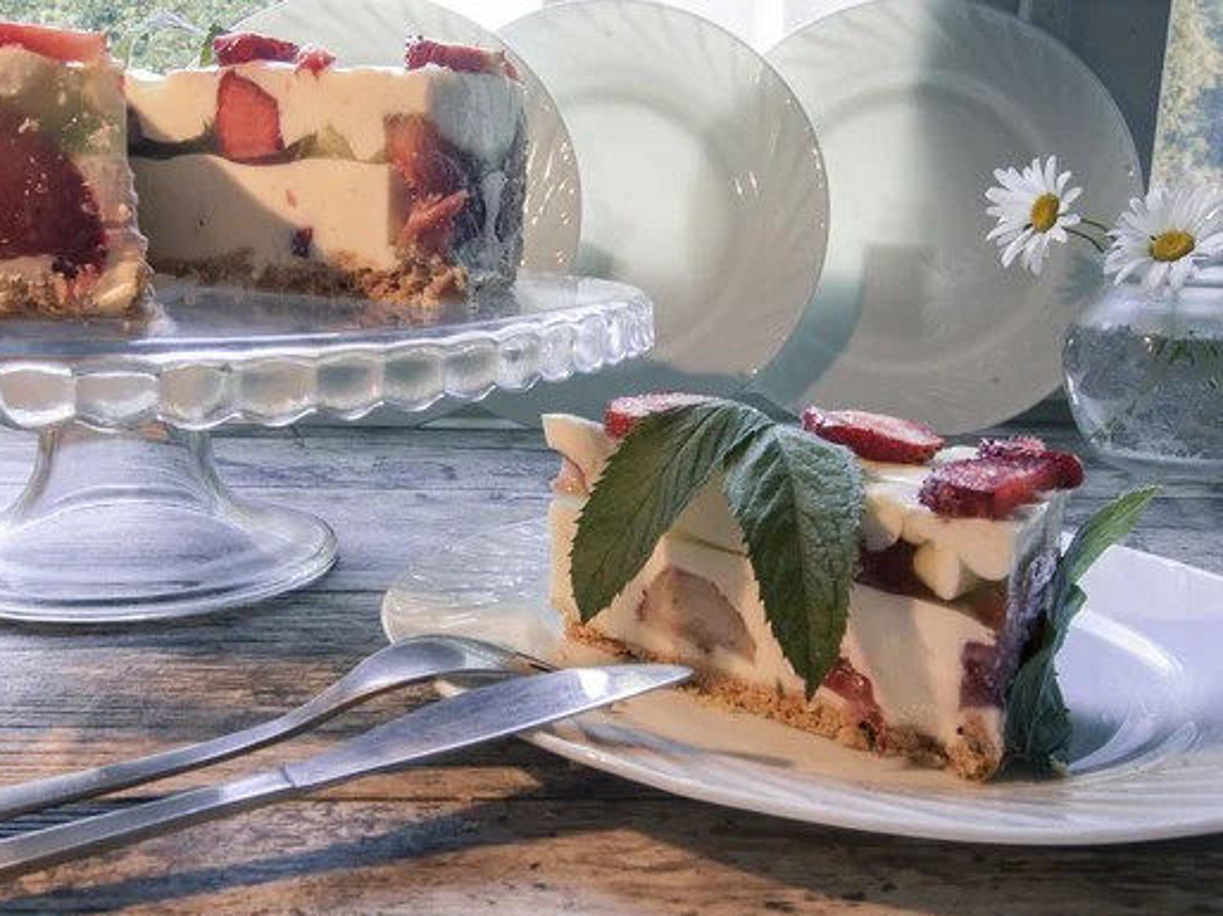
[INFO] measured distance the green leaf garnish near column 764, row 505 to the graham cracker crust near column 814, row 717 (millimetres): 45
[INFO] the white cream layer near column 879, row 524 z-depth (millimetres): 370
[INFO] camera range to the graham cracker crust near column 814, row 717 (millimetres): 380
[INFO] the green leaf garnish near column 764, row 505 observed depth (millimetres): 365
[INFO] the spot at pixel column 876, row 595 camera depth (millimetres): 373
